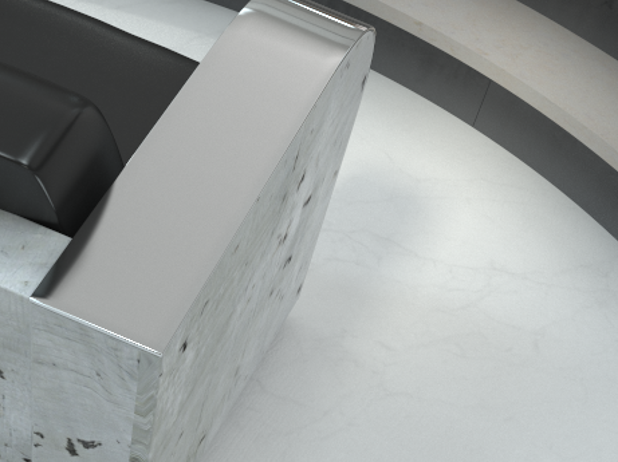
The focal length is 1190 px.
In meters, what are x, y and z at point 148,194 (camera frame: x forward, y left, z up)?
(1.35, 0.18, 0.04)

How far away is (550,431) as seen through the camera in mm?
2044

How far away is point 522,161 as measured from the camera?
272 centimetres

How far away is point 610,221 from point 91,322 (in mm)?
1601

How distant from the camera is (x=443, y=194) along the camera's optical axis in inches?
99.7

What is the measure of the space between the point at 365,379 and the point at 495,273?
0.46 metres

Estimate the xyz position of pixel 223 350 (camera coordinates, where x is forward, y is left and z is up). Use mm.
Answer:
(1568, 111, -157)

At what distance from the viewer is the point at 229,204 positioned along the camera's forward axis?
1.36 meters

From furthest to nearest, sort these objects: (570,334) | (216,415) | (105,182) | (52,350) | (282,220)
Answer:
(570,334) > (216,415) > (282,220) > (105,182) > (52,350)

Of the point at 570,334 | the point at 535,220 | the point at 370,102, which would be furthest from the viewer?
the point at 370,102

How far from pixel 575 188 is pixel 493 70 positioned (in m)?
0.33

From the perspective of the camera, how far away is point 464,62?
273 cm

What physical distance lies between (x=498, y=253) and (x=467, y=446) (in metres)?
0.56

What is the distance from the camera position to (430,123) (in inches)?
108

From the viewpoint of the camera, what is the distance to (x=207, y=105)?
1.44m

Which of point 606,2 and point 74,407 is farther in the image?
point 606,2

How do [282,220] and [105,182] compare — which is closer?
[105,182]

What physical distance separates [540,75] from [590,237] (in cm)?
41

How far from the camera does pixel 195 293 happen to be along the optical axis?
1.28 metres

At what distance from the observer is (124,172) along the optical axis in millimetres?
1363

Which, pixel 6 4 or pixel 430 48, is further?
pixel 430 48

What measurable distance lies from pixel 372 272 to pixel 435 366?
253 mm

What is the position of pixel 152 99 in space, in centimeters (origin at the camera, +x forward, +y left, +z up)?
(178, 23, 19)
